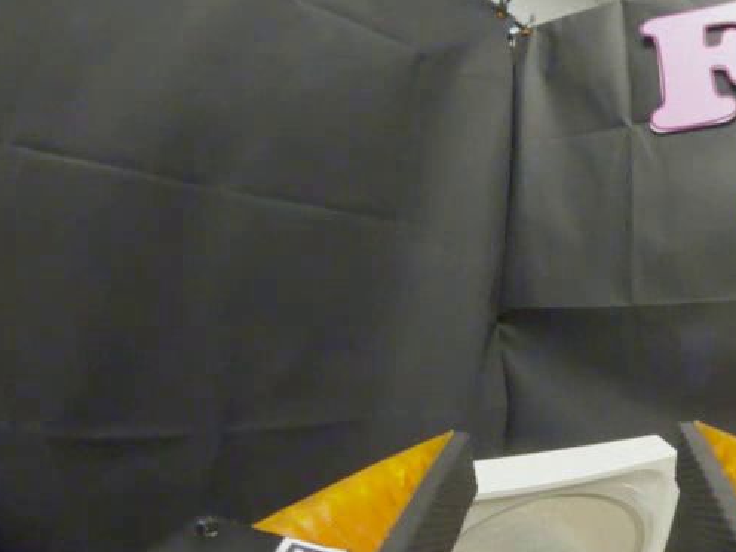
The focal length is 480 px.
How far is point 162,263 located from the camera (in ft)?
2.184

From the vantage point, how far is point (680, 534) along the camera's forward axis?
0.589 m

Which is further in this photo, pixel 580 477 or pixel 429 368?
pixel 429 368

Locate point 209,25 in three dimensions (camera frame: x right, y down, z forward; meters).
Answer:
(-0.317, -0.443, 0.682)

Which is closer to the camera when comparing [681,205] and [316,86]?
[681,205]

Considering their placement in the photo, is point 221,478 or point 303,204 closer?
point 221,478

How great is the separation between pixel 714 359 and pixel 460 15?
43.03 inches

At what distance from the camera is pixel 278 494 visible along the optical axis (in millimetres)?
732

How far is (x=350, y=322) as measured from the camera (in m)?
0.843

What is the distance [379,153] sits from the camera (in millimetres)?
897

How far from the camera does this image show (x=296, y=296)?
79.3cm

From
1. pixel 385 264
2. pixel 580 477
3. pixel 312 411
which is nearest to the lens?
pixel 580 477

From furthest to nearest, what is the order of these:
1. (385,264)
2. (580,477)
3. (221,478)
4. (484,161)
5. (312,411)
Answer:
1. (484,161)
2. (385,264)
3. (312,411)
4. (221,478)
5. (580,477)

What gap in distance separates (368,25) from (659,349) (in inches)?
36.66

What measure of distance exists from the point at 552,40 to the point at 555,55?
2.78 inches

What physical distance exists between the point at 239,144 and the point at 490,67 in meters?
0.730

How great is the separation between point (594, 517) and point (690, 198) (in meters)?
0.674

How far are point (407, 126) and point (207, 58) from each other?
45.0cm

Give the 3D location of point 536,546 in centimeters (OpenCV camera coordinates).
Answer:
(11.0, 26.3, 32.5)

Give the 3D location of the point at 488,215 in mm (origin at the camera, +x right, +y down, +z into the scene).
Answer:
(273, -155, 1046)

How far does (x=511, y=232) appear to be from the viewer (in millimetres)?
1019

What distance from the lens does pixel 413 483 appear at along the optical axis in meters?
0.121

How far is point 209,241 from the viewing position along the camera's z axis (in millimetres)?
713
